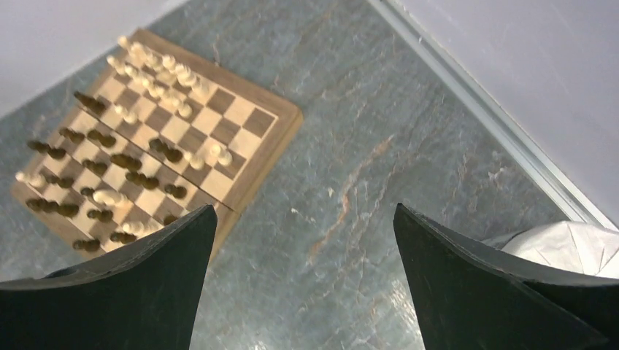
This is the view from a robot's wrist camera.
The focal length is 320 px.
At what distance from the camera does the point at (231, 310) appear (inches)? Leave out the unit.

13.7

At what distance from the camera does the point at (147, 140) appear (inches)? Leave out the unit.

15.6

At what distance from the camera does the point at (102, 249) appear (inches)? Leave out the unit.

14.4

